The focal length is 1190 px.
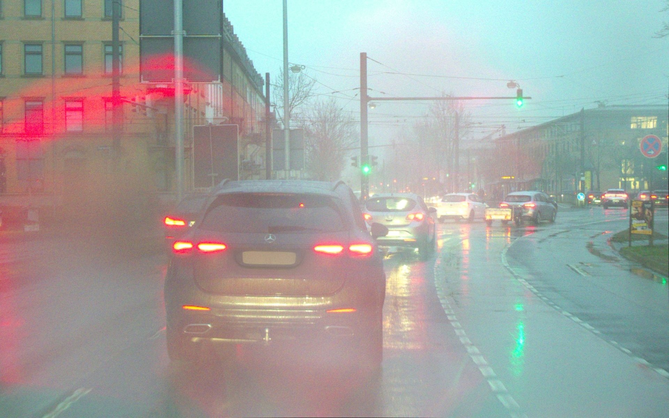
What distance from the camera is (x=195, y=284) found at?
9314mm

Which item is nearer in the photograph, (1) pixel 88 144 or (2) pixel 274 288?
(2) pixel 274 288

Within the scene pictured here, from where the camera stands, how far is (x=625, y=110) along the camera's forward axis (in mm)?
30600

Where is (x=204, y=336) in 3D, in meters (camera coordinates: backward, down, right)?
(-9.25, 1.01, -0.99)

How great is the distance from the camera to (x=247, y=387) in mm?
9215

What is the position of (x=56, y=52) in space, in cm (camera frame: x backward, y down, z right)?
(-7129, -906, -1645)

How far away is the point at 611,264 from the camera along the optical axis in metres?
30.8

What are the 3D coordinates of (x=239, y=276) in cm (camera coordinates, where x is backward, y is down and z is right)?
(-921, 55, -72)

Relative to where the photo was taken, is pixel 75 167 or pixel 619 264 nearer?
pixel 619 264

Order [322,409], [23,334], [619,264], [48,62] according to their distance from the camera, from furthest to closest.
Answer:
1. [48,62]
2. [619,264]
3. [23,334]
4. [322,409]

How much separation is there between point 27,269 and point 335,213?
1208cm

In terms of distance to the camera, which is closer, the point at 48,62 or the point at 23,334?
the point at 23,334

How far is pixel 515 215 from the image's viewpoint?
171ft

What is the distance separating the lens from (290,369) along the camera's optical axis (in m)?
9.28

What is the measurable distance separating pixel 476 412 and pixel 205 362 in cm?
209

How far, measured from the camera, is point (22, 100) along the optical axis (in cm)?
7106

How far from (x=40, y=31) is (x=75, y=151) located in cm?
733

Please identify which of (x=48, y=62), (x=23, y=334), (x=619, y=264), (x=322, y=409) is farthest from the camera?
(x=48, y=62)

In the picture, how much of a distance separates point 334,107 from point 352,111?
0.46ft

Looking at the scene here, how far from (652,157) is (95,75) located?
47.4 meters

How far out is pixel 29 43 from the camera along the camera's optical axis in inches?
2796

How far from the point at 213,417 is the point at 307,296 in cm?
116

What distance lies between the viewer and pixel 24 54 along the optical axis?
7095 cm
